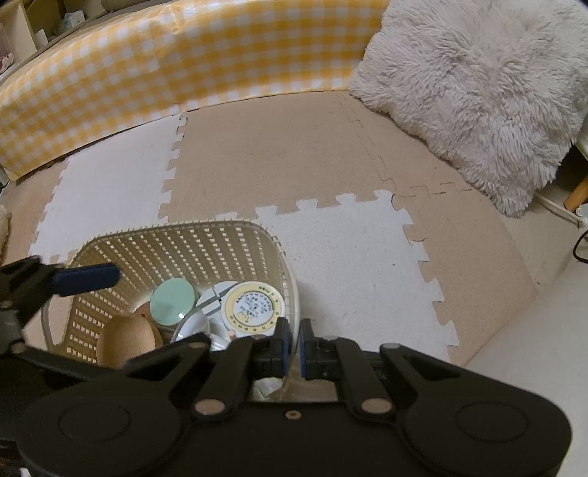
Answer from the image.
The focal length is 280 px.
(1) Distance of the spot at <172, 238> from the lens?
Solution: Approximately 21.0 centimeters.
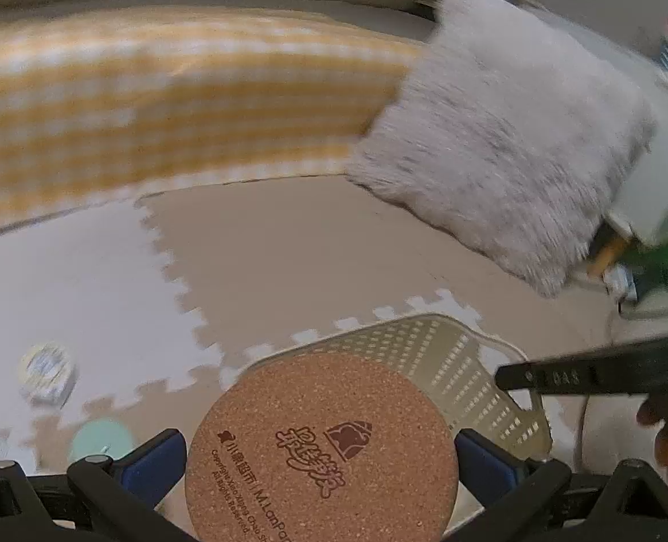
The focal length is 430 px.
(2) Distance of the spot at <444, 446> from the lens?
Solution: Approximately 12.4 centimeters.
